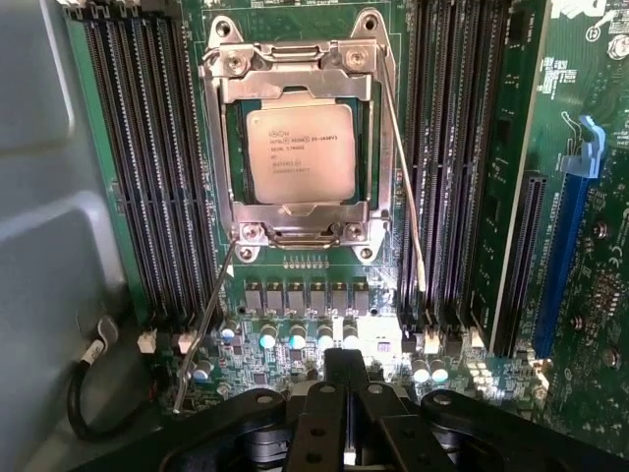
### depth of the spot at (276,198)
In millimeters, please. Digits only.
166

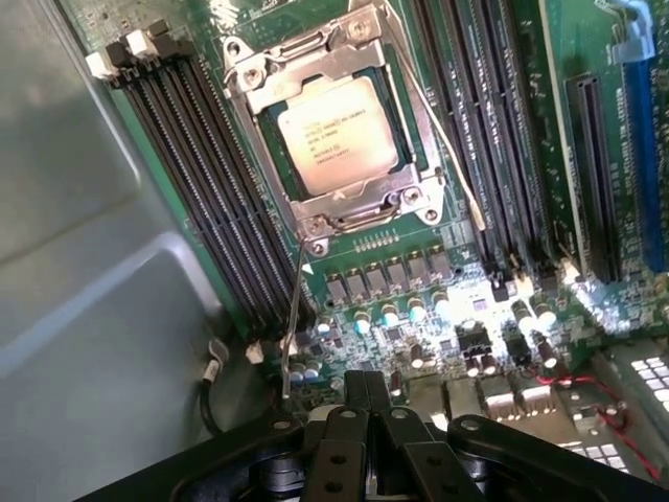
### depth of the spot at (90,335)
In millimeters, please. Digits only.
143

